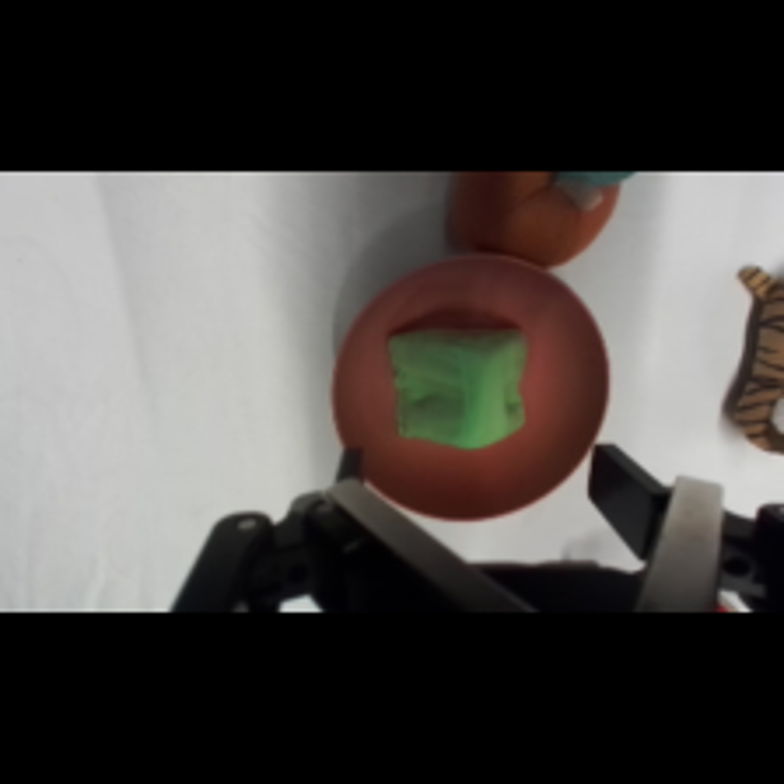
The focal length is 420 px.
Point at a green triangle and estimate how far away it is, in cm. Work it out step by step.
Location: (460, 390)
Endpoints: (397, 388), (516, 388)
Span in the image = 516 − 397 = 119 px
True span ≈ 8.5 cm
Depth = focal length × true span / span in the image = 420 × 8.5 / 119 = 30.0 cm
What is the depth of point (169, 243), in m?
0.290
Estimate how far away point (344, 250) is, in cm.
29.5
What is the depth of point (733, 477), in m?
0.358
